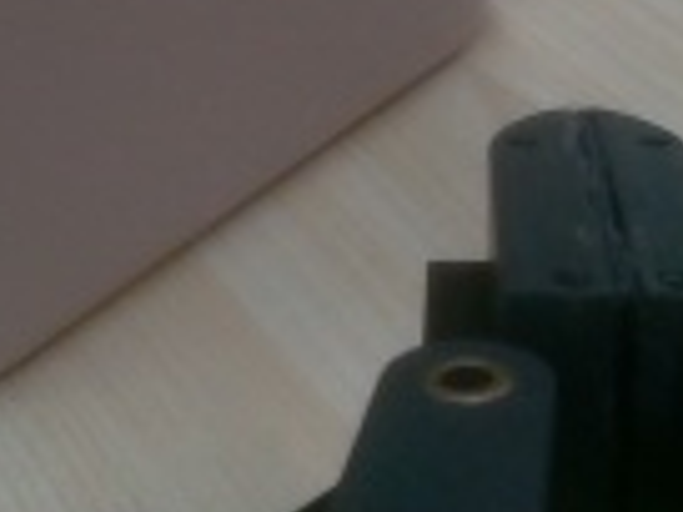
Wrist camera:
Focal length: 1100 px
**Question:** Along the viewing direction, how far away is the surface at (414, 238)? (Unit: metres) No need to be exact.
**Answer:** Around 0.21 m

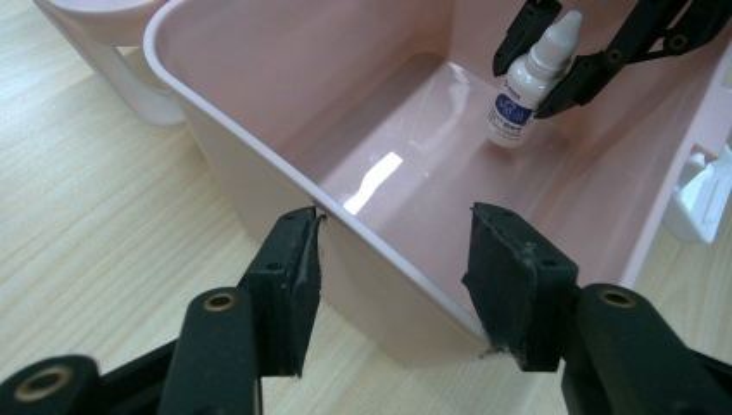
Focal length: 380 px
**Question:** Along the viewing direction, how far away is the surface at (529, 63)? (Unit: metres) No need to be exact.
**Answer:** Around 0.19 m

